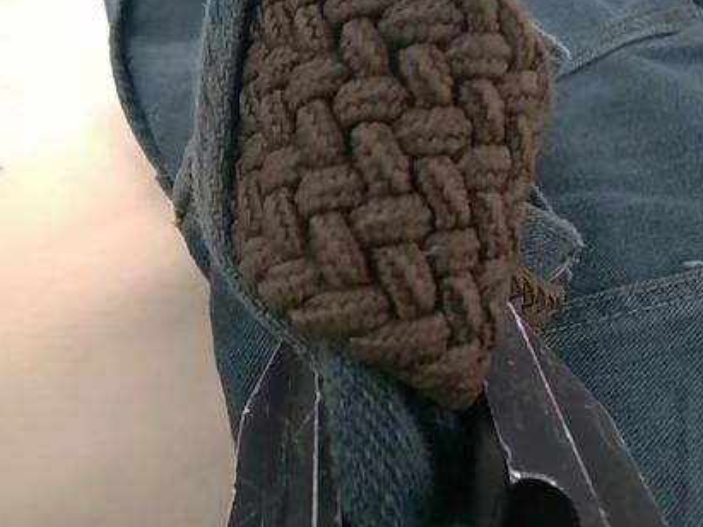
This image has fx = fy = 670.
Which of the two, the point at (493, 378) or the point at (697, 295), is further from the camera? -> The point at (697, 295)
Next, the distance between the point at (394, 454) and the point at (298, 168). -> 29 mm
depth from camera for the point at (491, 262) -> 65 mm
Tell me how much more distant the point at (673, 337) is than the point at (298, 168). -> 82 mm
How far is it from the point at (16, 226) over to the point at (697, 295)? -> 190 mm
Kindly provide the distance between the point at (673, 337) and the point at (491, 262). -> 102 mm
Guess how far the point at (16, 226) is from the lens. -> 204 mm
Tell me how far into the scene the point at (394, 454) sits, measured from the camera. -> 63 mm
